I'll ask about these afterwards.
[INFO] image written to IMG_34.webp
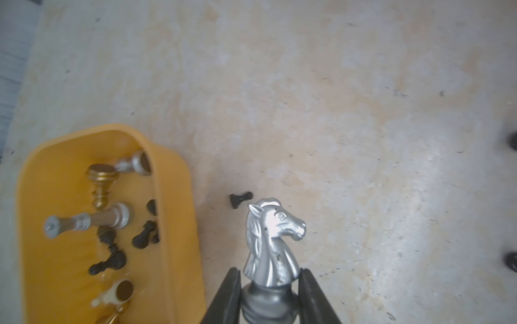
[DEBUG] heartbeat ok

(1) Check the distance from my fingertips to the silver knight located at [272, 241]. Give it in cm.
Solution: approx. 2.5cm
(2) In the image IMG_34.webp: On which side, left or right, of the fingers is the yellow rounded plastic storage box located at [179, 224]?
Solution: left
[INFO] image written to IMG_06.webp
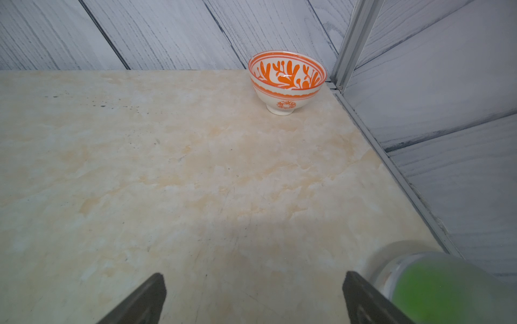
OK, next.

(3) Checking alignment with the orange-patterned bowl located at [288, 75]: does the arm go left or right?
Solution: right
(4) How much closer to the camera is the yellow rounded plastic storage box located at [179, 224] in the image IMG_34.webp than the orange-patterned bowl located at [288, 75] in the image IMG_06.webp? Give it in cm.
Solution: 13.9cm
